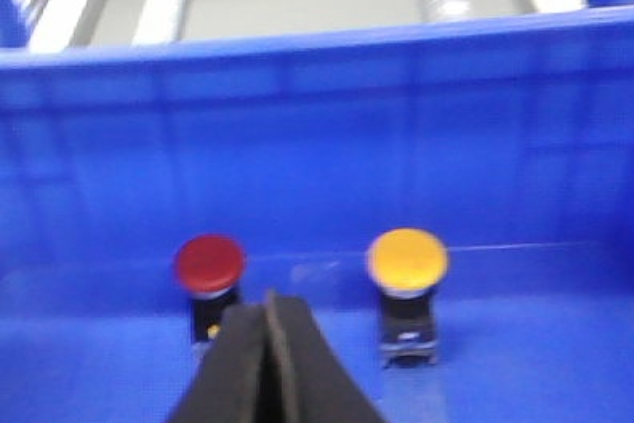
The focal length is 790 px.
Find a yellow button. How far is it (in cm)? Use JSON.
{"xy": [407, 258], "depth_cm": 40.4}
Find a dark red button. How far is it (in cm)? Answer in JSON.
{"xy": [212, 260], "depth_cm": 42.3}
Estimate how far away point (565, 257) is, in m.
0.492
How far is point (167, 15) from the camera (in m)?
0.834
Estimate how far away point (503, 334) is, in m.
0.456
